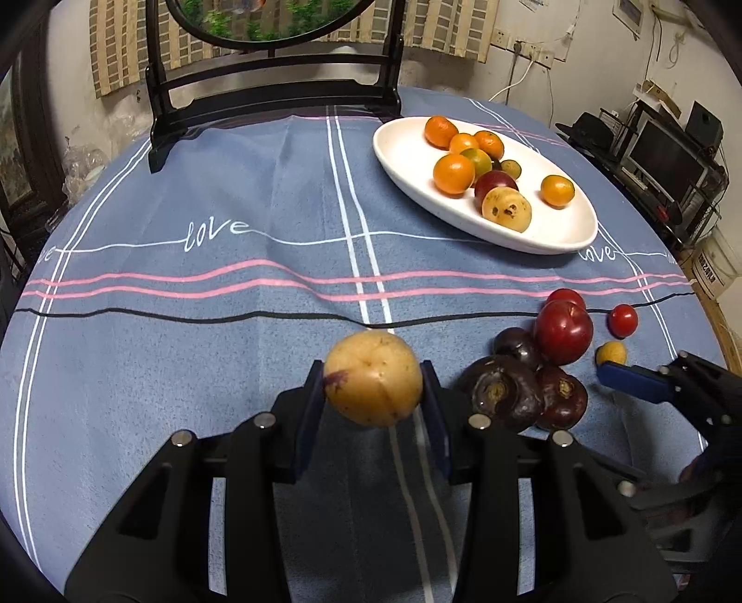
Determine the physical width of the tan round fruit at (374, 378).
Best guess: 0.037 m.

Tell me the distance between the tan round fruit at (374, 378) and the blue cloth at (186, 325).
roughly 0.127 m

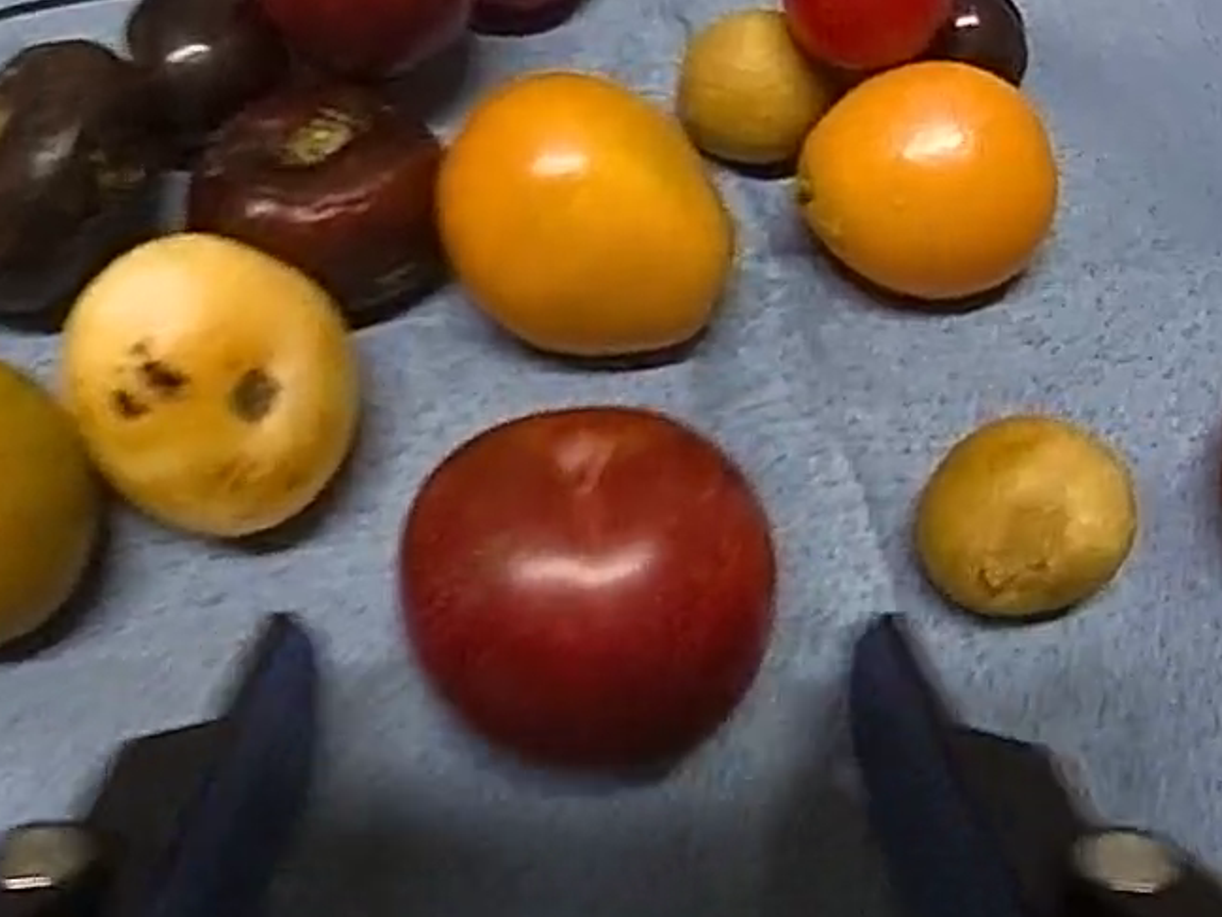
Determine the physical width of the red apple at (591, 585).
Best guess: 0.039 m.

Tell me the distance between the small brown fruit at (1024, 514) and the red apple at (591, 585).
roughly 0.057 m

